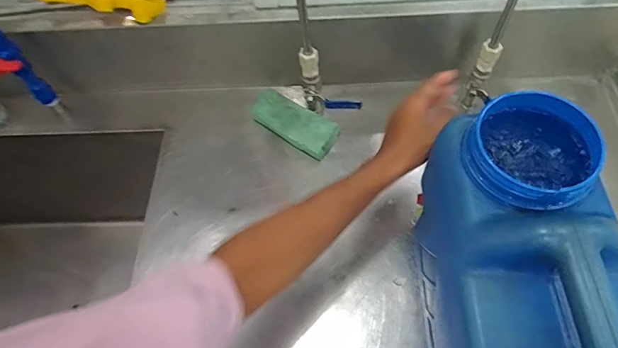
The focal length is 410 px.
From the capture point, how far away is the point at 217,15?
0.644m

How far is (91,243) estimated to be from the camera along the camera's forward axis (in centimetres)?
111.3

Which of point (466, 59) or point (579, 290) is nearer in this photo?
point (579, 290)

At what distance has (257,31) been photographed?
0.690 meters

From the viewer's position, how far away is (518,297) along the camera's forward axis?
0.355 metres

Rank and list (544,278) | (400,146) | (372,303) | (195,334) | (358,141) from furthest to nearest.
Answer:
1. (358,141)
2. (372,303)
3. (400,146)
4. (544,278)
5. (195,334)

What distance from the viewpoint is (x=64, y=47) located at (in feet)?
2.126

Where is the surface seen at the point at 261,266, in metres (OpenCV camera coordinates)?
(-0.047, 0.090, 0.403)

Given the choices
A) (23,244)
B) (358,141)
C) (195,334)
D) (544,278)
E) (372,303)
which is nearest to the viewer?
(195,334)

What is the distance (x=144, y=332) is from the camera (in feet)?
0.883

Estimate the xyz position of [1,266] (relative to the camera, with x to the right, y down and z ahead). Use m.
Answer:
(-0.782, 0.237, 1.063)

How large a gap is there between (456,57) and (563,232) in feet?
1.474

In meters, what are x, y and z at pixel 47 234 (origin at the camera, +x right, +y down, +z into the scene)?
(-0.673, 0.158, 1.078)

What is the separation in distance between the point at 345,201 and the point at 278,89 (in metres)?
0.349

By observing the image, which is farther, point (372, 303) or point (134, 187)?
point (134, 187)

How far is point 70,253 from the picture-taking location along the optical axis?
43.55 inches

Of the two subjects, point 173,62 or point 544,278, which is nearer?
point 544,278

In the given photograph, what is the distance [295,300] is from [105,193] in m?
0.732

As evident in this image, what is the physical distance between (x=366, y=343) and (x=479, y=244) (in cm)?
24.8

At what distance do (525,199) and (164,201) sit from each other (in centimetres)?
51.0

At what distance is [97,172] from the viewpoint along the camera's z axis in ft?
3.386

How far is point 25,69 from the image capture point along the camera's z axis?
2.037 feet

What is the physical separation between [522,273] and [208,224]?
17.36 inches
